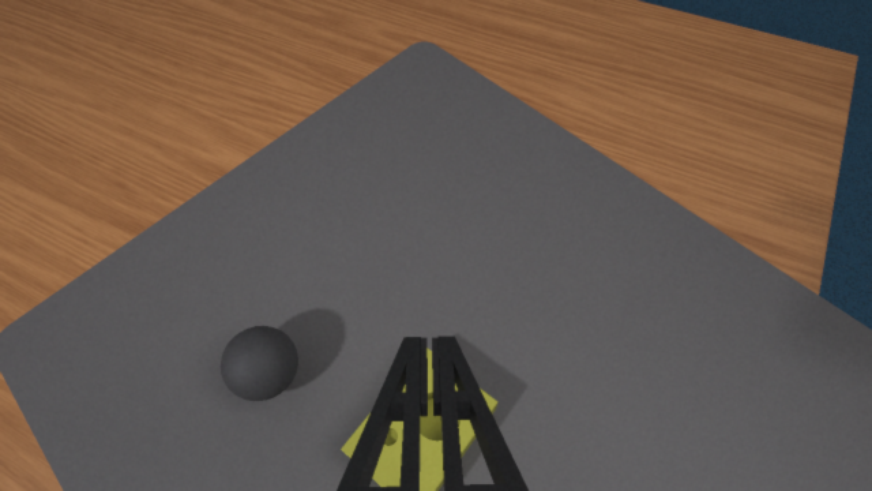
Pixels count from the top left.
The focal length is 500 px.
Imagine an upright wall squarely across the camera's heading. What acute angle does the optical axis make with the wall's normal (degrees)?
61
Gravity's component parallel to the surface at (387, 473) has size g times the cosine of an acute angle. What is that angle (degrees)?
90
